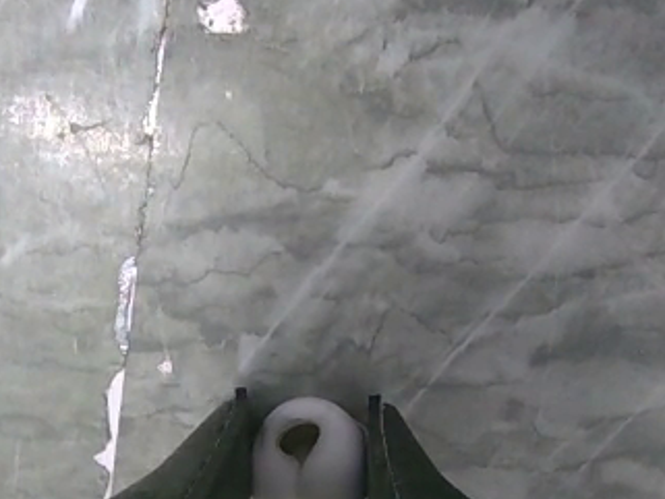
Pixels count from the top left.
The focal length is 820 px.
Question: please estimate depth for the spot at (x=541, y=112)
Answer: It's 5.0 inches away.

Question: I'd like to know the distance between the spot at (x=197, y=495) and the spot at (x=295, y=272).
Answer: I get 2.0 inches.

Question: Now find how far the spot at (x=421, y=355) is from the spot at (x=541, y=112).
Answer: About 1.8 inches, straight-line.

Question: Depth of the spot at (x=444, y=282) from the viewer?
Answer: Looks like 5.5 inches.

Question: Checking: how far is the spot at (x=450, y=290) from my camera right now?
Answer: Depth: 5.5 inches.

Question: Quick check: how far is the spot at (x=632, y=73) from the spot at (x=450, y=290)?
Answer: Straight line: 1.7 inches.

